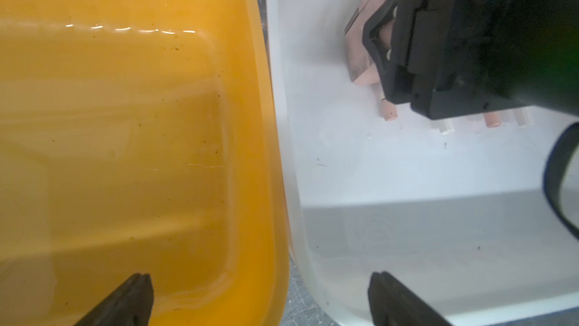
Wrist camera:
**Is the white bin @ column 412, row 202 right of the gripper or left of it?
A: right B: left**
A

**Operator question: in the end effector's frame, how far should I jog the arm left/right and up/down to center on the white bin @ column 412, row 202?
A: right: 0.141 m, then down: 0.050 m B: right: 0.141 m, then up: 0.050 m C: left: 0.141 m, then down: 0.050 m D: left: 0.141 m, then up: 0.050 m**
A

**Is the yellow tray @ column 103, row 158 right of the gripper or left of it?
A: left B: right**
A

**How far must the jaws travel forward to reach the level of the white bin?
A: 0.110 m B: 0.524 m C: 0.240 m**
A

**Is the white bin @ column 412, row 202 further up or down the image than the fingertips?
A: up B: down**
A

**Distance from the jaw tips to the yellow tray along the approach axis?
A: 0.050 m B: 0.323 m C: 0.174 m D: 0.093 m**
D

